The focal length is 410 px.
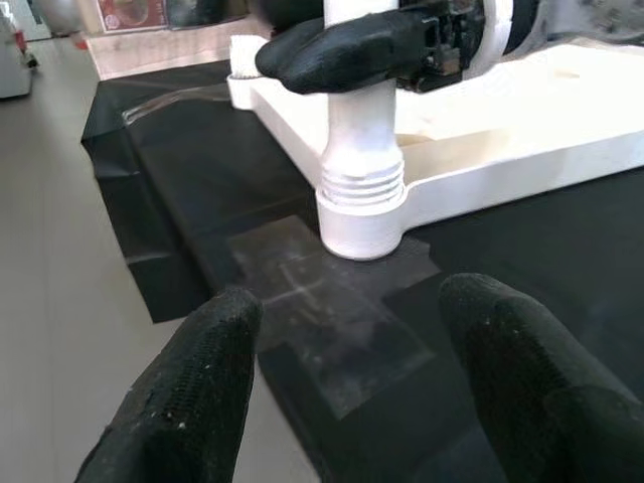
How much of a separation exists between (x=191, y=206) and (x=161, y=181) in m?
0.06

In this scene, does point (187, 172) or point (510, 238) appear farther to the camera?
point (187, 172)

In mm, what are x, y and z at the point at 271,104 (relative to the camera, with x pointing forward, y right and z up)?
(399, -53, 136)

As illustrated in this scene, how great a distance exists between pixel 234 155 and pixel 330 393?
26.0cm

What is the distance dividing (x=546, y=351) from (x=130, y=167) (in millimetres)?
783

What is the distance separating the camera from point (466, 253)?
0.26 metres

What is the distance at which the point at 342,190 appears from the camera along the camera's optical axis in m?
0.23

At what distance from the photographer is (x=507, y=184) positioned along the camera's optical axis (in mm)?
273

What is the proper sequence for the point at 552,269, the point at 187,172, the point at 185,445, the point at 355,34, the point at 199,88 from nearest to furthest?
the point at 185,445 < the point at 355,34 < the point at 552,269 < the point at 187,172 < the point at 199,88

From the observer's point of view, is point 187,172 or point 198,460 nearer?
point 198,460

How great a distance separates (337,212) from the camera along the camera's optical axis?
0.23 m

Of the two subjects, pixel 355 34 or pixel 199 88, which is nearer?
pixel 355 34

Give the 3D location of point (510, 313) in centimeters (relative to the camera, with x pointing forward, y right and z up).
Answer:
(7.7, 3.5, -1.3)

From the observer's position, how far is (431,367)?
191mm

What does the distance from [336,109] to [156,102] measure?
395mm

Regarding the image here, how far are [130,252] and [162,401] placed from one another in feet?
2.87

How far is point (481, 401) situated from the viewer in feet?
0.27

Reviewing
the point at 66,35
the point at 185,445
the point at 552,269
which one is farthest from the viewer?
the point at 66,35

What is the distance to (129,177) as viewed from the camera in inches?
29.27

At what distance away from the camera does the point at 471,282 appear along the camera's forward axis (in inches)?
3.80

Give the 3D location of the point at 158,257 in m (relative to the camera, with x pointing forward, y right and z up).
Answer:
(0.839, -0.344, -0.028)

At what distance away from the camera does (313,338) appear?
20.6 cm

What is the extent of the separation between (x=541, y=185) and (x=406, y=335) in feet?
0.54
